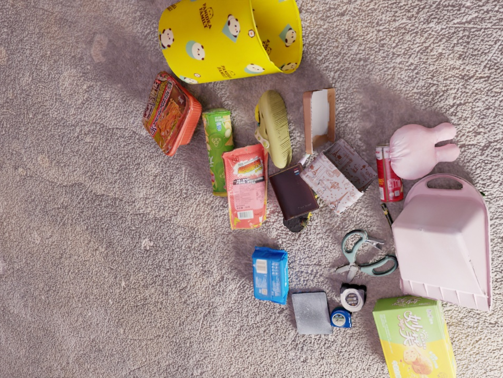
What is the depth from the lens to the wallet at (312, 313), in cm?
128.4
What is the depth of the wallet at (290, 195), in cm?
117.3
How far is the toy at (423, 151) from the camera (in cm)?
105.7
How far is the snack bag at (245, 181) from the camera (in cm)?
120.9
